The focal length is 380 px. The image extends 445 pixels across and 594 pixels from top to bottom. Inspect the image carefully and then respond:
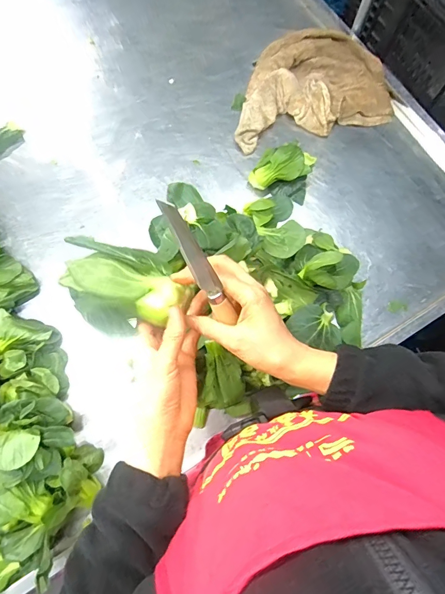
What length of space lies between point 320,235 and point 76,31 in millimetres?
661

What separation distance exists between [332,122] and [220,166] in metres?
0.22

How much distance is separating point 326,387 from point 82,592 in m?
0.27

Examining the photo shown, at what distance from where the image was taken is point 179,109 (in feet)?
2.42

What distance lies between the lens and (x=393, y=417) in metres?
0.32

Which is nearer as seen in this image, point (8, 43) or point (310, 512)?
point (310, 512)

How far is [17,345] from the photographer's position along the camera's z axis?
23.83 inches

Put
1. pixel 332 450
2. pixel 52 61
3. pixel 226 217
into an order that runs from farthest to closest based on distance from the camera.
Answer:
pixel 52 61, pixel 226 217, pixel 332 450

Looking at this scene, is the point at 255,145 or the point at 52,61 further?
the point at 52,61

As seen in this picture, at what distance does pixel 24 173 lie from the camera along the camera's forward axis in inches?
27.82

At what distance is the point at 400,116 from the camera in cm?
72.4

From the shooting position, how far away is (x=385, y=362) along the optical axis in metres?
0.37

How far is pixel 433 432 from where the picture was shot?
258 mm

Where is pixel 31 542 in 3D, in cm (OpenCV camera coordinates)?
(-25.5, 32.7, 50.8)

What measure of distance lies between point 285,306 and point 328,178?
0.887 feet

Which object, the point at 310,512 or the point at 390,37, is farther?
the point at 390,37

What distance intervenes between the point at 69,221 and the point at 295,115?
456 millimetres

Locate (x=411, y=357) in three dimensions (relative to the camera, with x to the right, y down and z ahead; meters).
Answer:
(0.180, 0.058, 0.363)

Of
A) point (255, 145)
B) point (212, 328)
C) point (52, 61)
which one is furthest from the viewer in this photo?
point (52, 61)

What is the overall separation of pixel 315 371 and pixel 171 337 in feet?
0.49

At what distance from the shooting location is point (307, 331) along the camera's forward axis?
556mm

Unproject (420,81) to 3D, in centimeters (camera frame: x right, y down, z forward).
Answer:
(36.9, -40.0, 70.7)

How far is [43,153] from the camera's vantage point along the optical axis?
71.6 cm
